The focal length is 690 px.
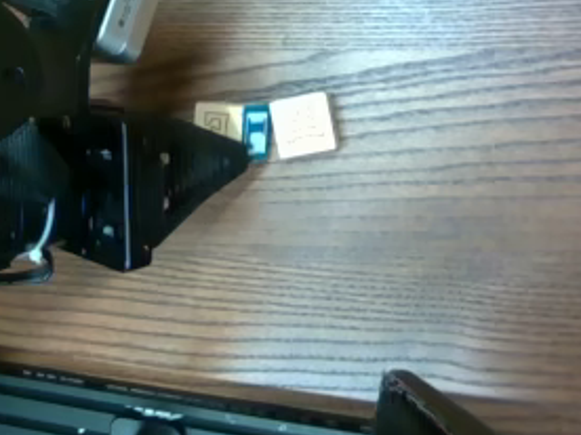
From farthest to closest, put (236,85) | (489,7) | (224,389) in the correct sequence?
(224,389), (236,85), (489,7)

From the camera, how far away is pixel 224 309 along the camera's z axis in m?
0.41

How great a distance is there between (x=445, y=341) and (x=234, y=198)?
0.14 meters

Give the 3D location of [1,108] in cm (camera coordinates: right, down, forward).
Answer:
(-7.9, -3.0, 17.6)

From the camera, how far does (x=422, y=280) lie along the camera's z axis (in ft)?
1.29

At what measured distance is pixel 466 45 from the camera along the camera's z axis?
14.58 inches

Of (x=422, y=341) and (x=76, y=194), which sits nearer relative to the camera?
(x=76, y=194)

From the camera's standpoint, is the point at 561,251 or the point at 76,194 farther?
the point at 561,251

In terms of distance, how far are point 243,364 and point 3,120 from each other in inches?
10.70

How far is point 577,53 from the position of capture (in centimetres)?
36.4

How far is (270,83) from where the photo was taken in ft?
1.27

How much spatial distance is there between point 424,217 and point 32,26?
0.23 meters

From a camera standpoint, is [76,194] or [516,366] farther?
[516,366]

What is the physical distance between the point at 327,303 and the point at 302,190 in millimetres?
66

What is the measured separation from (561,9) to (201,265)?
0.23m

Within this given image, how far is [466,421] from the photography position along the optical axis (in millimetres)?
83

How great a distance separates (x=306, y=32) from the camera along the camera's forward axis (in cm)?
38.1

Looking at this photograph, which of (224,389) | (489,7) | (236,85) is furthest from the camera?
(224,389)

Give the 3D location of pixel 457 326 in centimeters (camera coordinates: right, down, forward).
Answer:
(8.6, 5.7, 39.4)

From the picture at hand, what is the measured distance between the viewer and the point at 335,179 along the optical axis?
1.284ft

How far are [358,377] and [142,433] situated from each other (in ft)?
0.43

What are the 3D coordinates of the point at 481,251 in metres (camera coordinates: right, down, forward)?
(0.096, 0.016, 0.386)

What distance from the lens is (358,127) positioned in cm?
38.5
